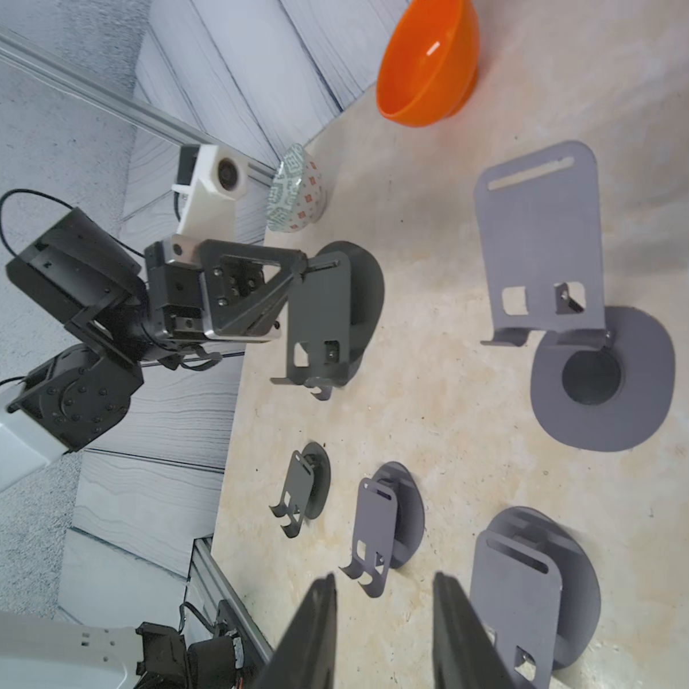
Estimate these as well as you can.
- How far to the side of the end effector does the orange bowl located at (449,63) lie? A rough figure will do.
- right: 5 cm
- Would the orange bowl remain out ahead of the end effector after it moves 40 cm forward? Yes or no?
- no
- Work out how far the gripper fingertips are from the dark grey phone stand located at (388,532). A rough figure will do.
- 25 cm
